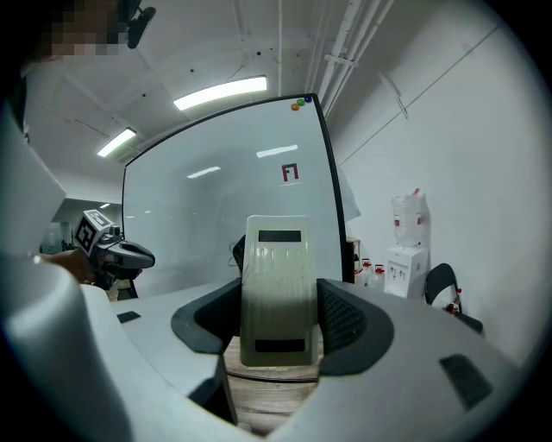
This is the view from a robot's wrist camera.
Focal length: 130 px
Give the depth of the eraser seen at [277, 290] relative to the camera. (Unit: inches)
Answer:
Estimated at 3.2 in.
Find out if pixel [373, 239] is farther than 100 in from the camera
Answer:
Nope.
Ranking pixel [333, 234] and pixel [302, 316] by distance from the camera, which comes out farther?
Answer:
Pixel [333, 234] is more distant.
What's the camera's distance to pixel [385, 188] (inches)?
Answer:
Estimated at 53.0 in.
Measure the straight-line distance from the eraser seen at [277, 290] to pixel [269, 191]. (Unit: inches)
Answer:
About 14.6 in, straight-line.
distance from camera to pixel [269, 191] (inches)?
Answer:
Around 16.7 in.
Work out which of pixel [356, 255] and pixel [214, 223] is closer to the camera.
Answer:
The nearer one is pixel [356, 255].
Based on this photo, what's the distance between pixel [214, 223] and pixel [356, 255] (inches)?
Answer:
That's roughly 19.9 in.
